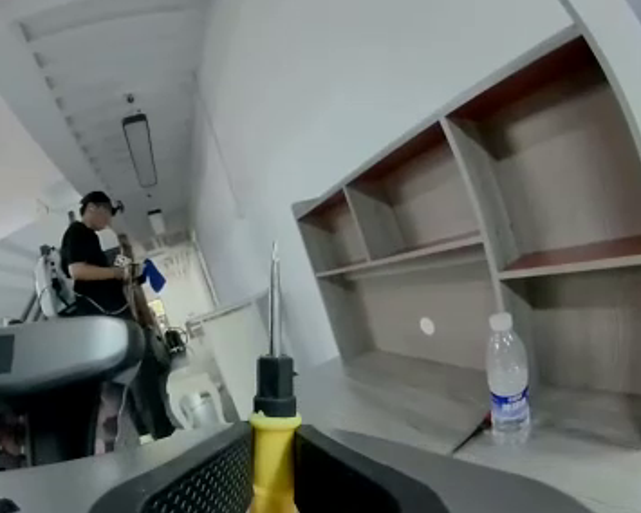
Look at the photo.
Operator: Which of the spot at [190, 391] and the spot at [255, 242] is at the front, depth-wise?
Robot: The spot at [190, 391].
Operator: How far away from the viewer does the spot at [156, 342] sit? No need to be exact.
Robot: 3.1 m.
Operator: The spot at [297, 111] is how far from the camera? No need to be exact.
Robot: 1.0 m.
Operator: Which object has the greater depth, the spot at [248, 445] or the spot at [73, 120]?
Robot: The spot at [73, 120].
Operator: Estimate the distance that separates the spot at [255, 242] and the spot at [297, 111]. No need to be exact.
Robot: 1.0 m.
